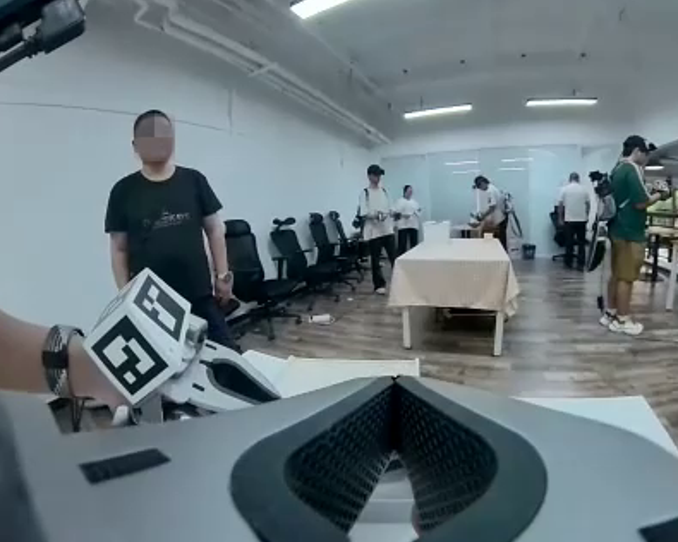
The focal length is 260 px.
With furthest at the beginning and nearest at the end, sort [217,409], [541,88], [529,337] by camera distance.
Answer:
[541,88]
[529,337]
[217,409]

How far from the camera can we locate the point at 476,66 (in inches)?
128.34

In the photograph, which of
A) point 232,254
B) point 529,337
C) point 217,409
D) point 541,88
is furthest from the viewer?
point 541,88

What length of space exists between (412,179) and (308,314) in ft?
12.778

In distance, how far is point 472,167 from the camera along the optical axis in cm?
458.6

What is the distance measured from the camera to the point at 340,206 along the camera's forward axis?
184.58 inches

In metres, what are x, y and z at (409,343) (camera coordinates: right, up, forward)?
(0.550, -0.596, 2.000)

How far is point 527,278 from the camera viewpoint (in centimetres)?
314.4

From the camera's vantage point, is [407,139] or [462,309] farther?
[407,139]

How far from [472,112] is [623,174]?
4004 mm

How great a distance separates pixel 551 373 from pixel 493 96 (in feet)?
17.321

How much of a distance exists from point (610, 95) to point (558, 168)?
1958 millimetres

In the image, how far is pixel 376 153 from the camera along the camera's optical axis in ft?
18.324

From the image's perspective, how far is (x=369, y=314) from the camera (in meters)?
2.838

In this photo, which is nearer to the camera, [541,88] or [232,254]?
[232,254]

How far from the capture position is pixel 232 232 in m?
2.792

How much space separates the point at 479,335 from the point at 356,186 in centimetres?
396.8

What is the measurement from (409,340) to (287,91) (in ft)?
10.665

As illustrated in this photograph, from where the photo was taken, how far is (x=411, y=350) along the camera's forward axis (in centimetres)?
197.0

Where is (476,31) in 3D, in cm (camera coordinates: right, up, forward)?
(172.3, 333.5, 239.1)

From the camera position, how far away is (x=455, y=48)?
2.888 metres

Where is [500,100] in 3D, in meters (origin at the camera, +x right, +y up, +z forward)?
(3.107, 3.473, 3.899)

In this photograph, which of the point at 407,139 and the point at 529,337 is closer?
the point at 529,337
